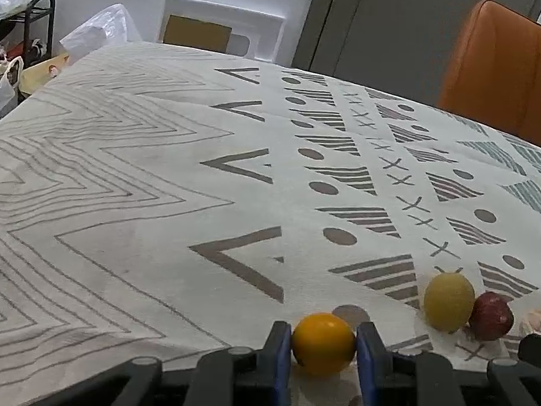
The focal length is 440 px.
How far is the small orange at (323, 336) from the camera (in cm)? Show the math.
True size ≈ 2.2 cm
Edge pixels: (323, 312), (323, 376)
Size in pixels = 376 − 312 = 64 px
Distance = focal length × true size / size in pixels = 440 × 2.2 / 64 = 15.1 cm
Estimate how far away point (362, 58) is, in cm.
159.2
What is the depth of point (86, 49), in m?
1.232
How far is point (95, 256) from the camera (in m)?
0.168
